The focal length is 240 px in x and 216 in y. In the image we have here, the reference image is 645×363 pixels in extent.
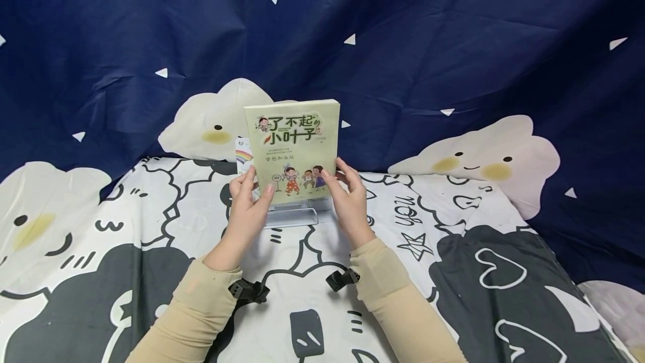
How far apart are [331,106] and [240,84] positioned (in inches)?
10.22

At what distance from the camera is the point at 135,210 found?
1.772ft

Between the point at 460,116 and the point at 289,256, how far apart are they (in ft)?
1.604

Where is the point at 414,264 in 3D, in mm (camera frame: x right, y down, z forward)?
(199, 188, 489)

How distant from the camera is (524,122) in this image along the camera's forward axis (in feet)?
1.849

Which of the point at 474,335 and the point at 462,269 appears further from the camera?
the point at 462,269

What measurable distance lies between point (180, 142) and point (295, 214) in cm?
38.8

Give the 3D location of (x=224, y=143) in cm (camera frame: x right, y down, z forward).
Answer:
(-25.1, -11.5, 65.6)

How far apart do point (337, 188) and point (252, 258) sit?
0.246 m

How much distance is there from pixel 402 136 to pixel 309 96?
24.6 cm

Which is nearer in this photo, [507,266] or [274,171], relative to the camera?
[274,171]

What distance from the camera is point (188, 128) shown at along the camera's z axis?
0.617 m

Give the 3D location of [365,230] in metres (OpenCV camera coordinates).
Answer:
(0.074, 0.084, 0.366)

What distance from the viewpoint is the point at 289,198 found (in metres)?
0.483

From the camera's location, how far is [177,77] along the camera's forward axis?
517 millimetres

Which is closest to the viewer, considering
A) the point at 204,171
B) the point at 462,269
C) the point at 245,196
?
the point at 245,196

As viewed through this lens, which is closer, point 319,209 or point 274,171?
point 274,171

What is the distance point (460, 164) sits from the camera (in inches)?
26.87

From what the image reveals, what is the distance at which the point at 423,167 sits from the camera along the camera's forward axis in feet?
2.290

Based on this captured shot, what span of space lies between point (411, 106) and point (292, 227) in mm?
400

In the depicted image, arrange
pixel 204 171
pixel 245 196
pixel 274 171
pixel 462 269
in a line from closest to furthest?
pixel 245 196, pixel 274 171, pixel 462 269, pixel 204 171

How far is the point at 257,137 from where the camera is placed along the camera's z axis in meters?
0.393

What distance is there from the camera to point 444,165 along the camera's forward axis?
689 mm
